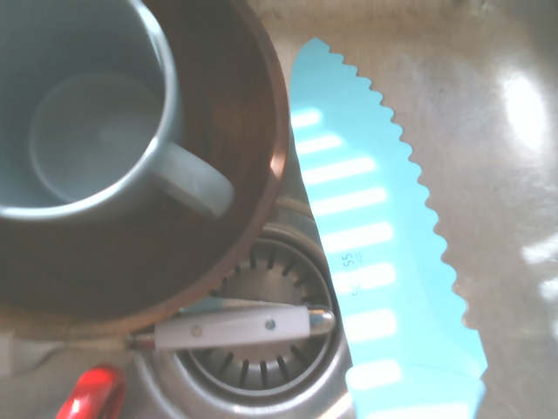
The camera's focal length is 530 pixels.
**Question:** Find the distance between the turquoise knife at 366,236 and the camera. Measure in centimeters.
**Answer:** about 28 centimeters

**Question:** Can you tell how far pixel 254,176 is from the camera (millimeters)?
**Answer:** about 241 millimeters

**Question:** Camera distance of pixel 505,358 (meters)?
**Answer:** about 0.27 meters

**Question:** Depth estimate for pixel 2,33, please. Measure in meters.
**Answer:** about 0.22 meters

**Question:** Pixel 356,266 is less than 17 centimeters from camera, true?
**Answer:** no

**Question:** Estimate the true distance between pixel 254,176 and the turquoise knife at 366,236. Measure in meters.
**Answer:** about 0.07 meters

